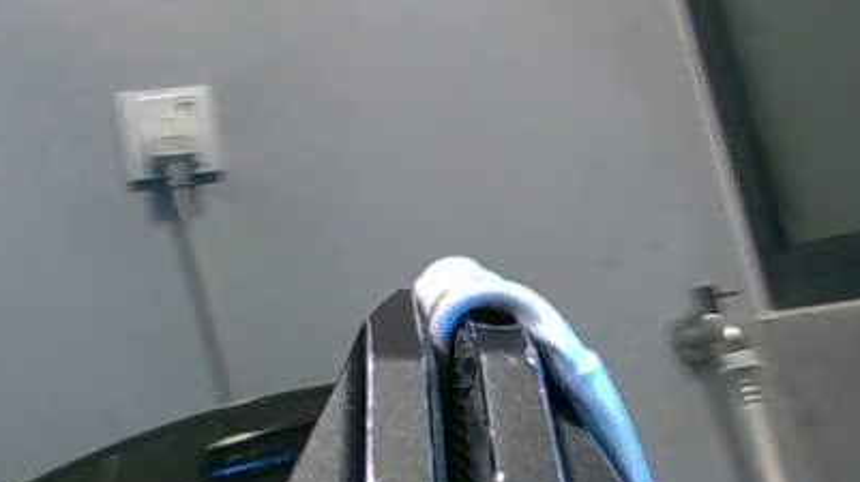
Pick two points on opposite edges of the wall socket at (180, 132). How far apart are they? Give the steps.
Actual span ≈ 8.7 cm
Edge pixels: (122, 140), (217, 128)
Span in the image = √((217 - 122)² + (140 - 128)²) = 96 px
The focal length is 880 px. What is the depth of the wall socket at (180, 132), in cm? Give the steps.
Depth = focal length · actual span / span in the image = 880 · 8.7 / 96 = 79.7 cm
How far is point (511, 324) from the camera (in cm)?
9.5
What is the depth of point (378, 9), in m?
0.892
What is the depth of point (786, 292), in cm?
96.8
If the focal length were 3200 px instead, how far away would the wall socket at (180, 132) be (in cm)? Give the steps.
Depth = focal length · actual span / span in the image = 3200 · 8.7 / 96 = 290.0 cm
